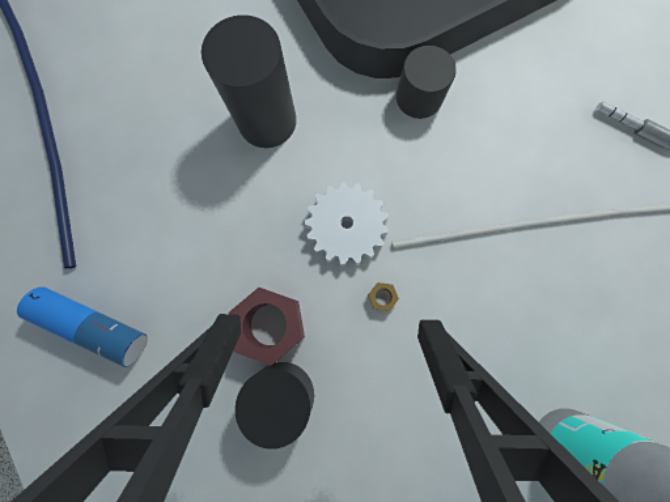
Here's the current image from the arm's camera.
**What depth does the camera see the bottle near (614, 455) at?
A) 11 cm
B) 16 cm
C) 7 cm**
B

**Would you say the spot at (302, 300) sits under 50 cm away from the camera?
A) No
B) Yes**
B

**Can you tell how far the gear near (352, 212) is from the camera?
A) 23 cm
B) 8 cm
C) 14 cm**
A

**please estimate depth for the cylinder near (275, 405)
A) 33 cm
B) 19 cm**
B

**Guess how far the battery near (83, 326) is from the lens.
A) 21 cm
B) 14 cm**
A

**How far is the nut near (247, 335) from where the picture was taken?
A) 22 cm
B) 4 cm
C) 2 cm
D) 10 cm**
A

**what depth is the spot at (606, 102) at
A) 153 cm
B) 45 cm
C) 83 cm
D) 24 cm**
D

